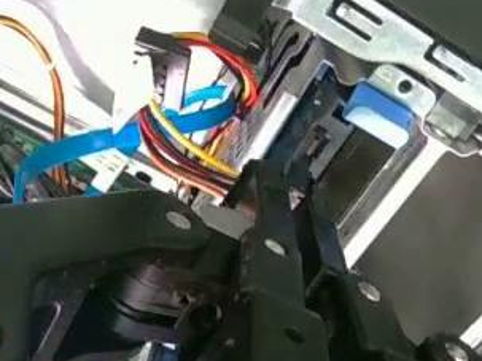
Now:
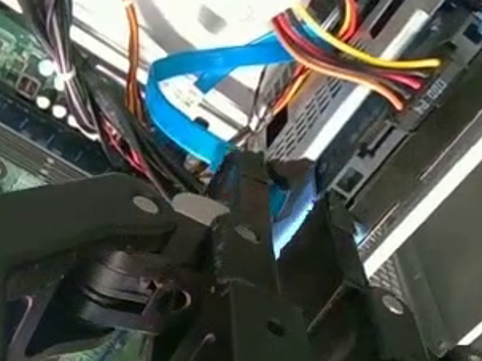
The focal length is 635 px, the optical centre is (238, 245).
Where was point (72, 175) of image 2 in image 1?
hidden
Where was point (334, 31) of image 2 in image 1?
[236, 99]
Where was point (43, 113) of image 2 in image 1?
out of view
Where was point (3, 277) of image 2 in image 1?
on the gripper
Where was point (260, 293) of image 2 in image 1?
on the gripper
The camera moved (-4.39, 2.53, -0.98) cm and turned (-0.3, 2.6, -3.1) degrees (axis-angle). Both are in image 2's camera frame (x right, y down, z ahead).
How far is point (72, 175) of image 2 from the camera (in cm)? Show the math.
In image 1: hidden, so can't triangulate
Estimated depth: about 33.3 cm
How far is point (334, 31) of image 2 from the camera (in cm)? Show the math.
In image 1: (236, 99)
Lens distortion: small
Corrected for the turn = (236, 99) rotated by (0.3, -2.6, 3.1) degrees = (215, 95)
Parallax in x = 215 - 334 = -119 px
Pixels from centre = 215 - 238 = -23 px
Depth = (focal length * move right - pixels from centre * move ahead) / parallax = (635 * (-4.39) - (-23) * (-0.98)) / (-119) = (-2787.65 - 22.54) / (-119) = -2810.19 / (-119) = 23.6 cm
